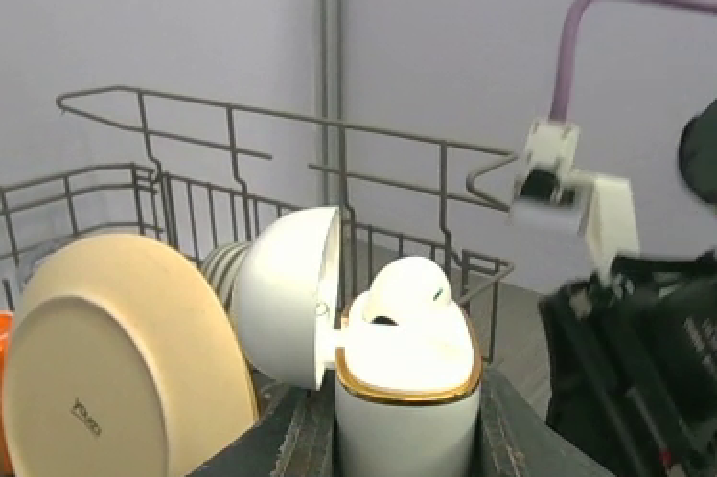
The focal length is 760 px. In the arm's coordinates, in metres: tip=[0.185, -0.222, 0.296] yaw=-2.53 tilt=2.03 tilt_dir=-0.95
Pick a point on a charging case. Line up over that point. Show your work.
Charging case: at (403, 353)
Going straight down, the gripper lands at: (406, 383)
Error right in the picture: about 0.000 m
Error up in the picture: about -0.027 m, after correcting for the viewing angle (in raw pixels, the point is above the landing spot)
Picture right, in the arm's axes = (cos(yaw), sin(yaw)) = (cos(-2.53), sin(-2.53)) = (-0.819, -0.574)
Picture up, in the arm's axes = (-sin(yaw), cos(yaw)) = (0.574, -0.819)
Move = error right * picture right + error up * picture up = 0.000 * (-0.819, -0.574) + (-0.027) * (0.574, -0.819) = (-0.015, 0.022) m
New position = tip + move = (0.185, -0.222) + (-0.015, 0.022) = (0.170, -0.200) m
Distance to move = sqrt((-0.015)^2 + 0.022^2) = 0.027 m
Lined up before the move (within 0.02 m)? 0.027 >= 0.02, so no
